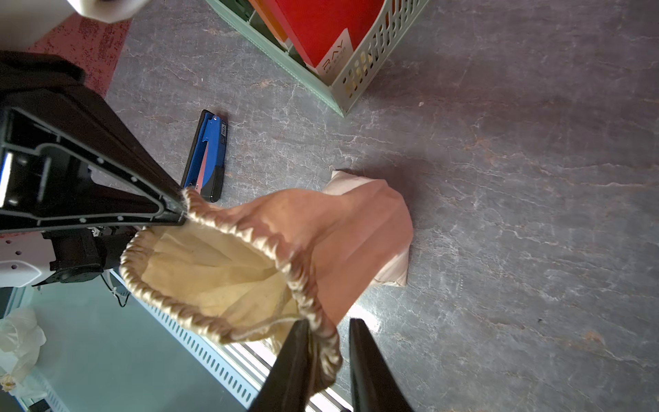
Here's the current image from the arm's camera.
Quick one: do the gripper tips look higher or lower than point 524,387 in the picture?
Higher.
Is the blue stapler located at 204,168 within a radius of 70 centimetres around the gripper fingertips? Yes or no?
Yes.
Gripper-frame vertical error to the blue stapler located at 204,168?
4.9 centimetres down.
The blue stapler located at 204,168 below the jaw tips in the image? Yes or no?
No.
